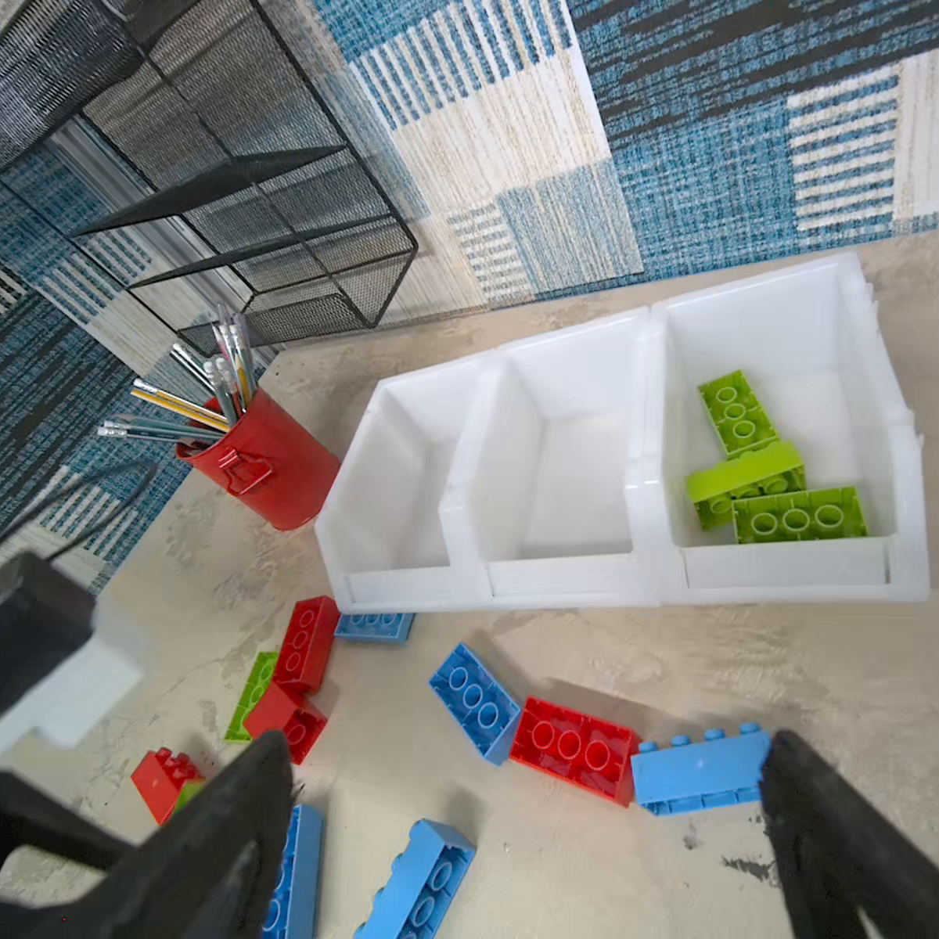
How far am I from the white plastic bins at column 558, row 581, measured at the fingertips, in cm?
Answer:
22.0 centimetres.
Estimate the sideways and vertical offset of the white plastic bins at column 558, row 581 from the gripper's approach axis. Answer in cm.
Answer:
2.0 centimetres right and 11.1 centimetres down.
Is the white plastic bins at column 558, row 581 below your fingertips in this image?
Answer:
No.
